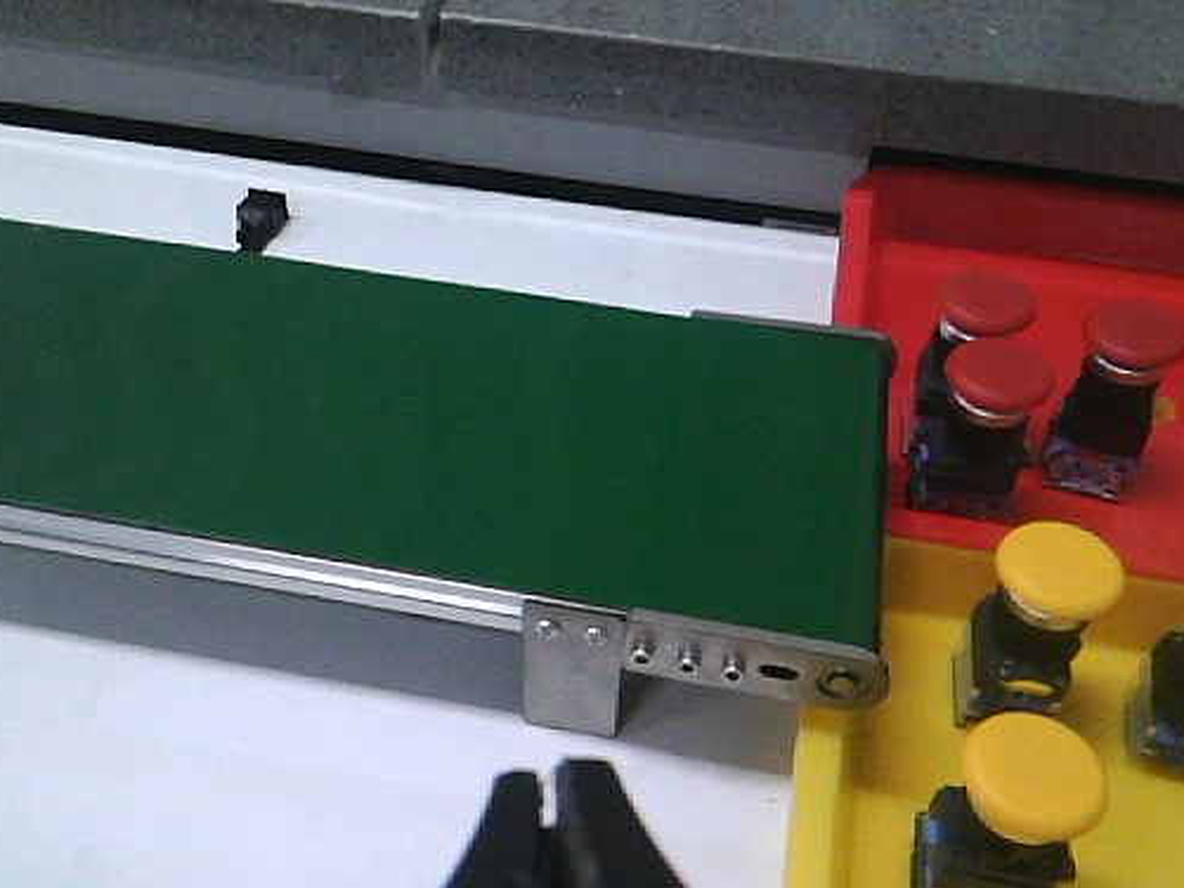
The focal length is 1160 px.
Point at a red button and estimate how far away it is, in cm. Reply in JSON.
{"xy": [984, 301], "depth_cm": 44.9}
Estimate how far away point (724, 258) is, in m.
0.600
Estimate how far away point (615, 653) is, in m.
0.370
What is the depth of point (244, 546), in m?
0.378
